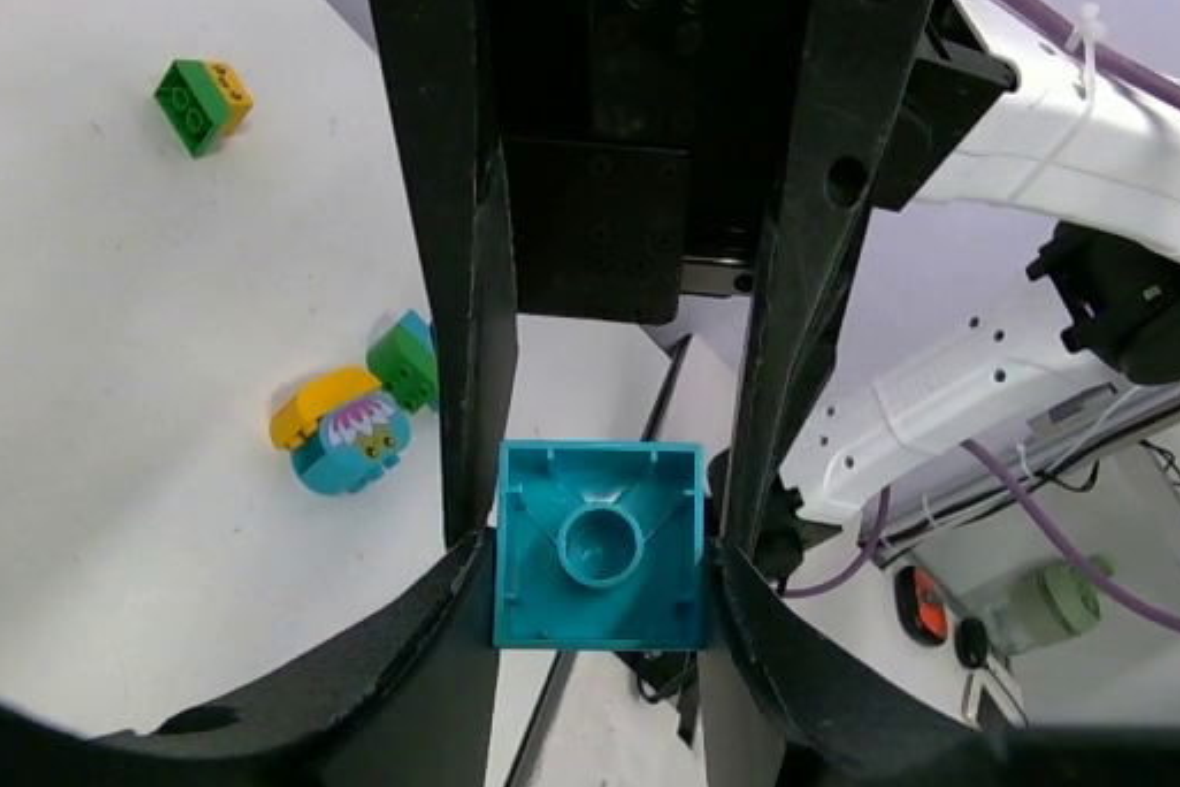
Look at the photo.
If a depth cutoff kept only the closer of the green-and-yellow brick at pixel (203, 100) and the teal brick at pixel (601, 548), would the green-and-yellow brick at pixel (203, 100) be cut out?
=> Yes.
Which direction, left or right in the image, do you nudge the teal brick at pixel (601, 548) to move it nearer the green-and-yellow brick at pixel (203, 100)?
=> Left.
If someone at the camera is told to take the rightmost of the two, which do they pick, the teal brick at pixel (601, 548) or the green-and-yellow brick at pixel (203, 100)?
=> The teal brick.
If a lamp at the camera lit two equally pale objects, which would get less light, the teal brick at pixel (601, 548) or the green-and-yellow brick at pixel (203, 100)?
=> The green-and-yellow brick.
